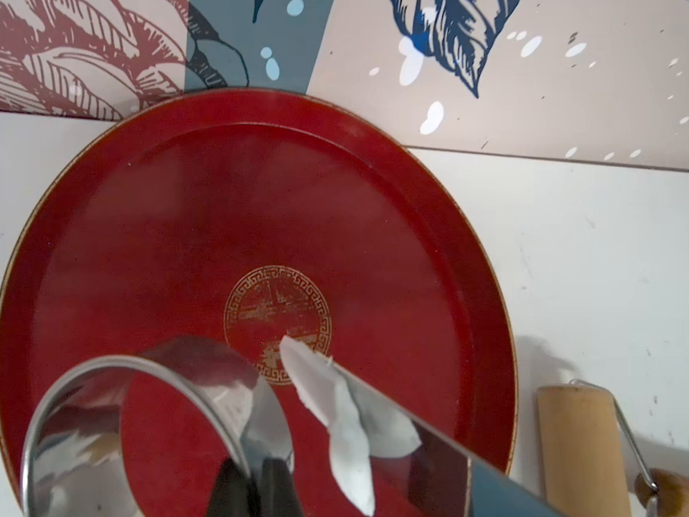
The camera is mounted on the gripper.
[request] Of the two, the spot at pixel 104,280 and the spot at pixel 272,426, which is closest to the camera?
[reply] The spot at pixel 272,426.
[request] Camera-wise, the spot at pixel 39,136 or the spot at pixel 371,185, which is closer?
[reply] The spot at pixel 39,136.
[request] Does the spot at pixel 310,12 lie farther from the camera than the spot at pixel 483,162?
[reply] No.
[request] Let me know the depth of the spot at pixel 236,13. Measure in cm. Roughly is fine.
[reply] 23 cm.
